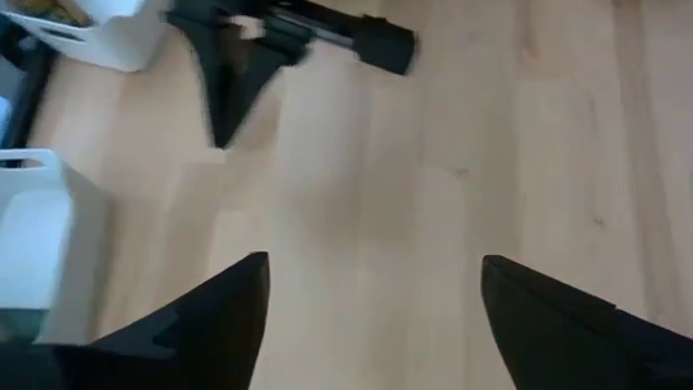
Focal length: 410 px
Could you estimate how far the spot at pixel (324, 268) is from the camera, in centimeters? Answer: 37.0 cm
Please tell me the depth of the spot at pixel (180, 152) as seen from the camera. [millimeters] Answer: 421 mm
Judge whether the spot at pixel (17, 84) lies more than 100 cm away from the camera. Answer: no
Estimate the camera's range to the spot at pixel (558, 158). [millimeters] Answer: 381 mm
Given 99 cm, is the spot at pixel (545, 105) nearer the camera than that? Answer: yes
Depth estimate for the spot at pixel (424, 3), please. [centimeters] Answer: 44.7 cm
